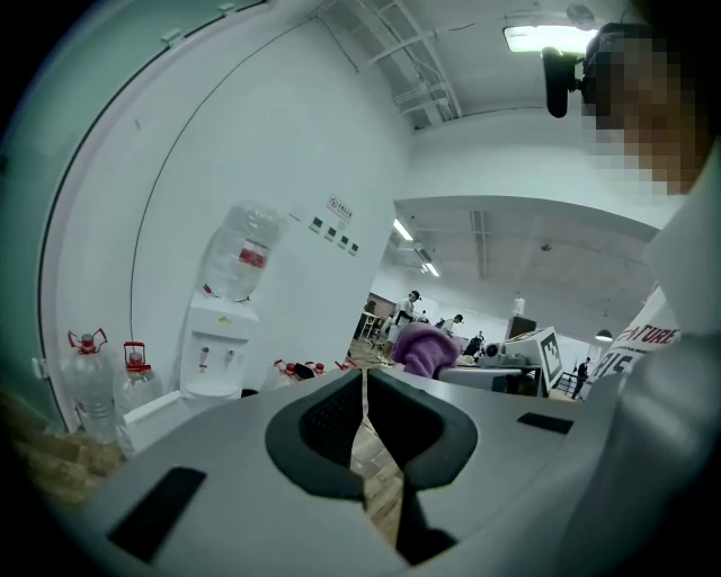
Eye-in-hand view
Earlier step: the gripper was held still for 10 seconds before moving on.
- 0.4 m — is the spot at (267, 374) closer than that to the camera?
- Nope.
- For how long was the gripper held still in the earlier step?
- It was held still for 10 seconds.
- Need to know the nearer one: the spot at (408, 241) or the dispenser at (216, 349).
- The dispenser at (216, 349).
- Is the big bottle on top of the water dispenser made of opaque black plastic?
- No, it is clear and see-through.
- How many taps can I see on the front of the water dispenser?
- There are two taps on the front of the dispenser.
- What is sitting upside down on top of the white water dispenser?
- A large clear water bottle is sitting on top of the dispenser.
